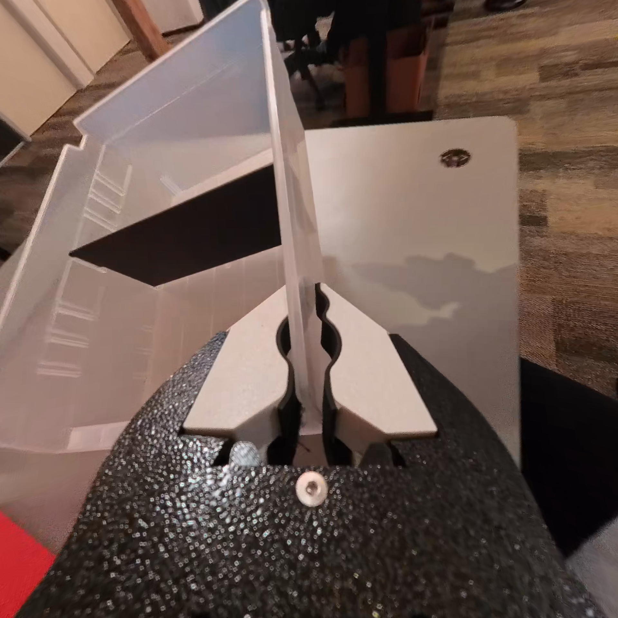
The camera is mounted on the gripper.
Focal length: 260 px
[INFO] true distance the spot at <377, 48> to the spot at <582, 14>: 53.6 in
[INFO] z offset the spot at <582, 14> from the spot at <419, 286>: 48.3 in
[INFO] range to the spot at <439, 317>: 9.2 in
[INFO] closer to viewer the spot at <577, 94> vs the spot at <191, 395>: the spot at <191, 395>
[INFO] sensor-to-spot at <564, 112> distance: 47.1 in
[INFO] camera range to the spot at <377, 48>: 47.2 in
